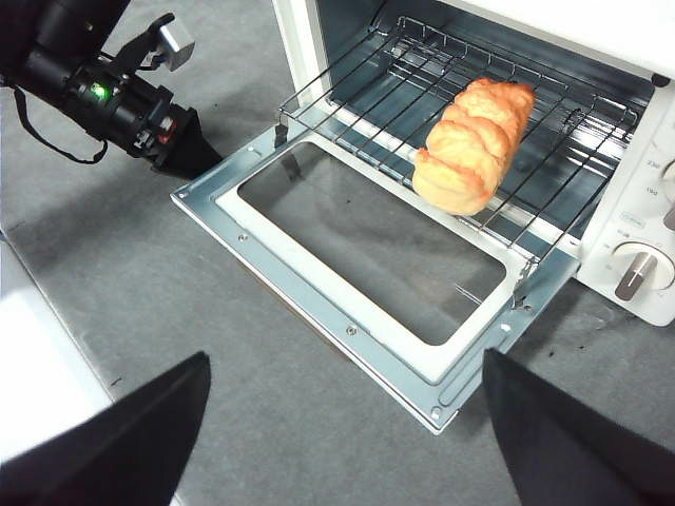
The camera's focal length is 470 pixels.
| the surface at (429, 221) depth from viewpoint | 42.3 cm |
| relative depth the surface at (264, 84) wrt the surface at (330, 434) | 21.6 cm |
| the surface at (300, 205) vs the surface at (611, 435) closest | the surface at (611, 435) |
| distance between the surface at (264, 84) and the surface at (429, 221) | 27.0 cm |
